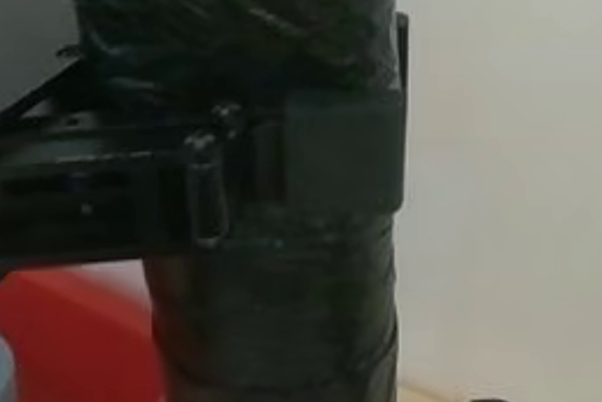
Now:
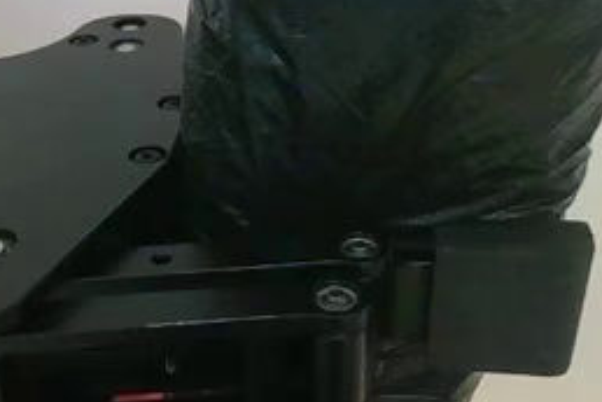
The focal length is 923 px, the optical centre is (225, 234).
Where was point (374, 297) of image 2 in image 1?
[218, 139]
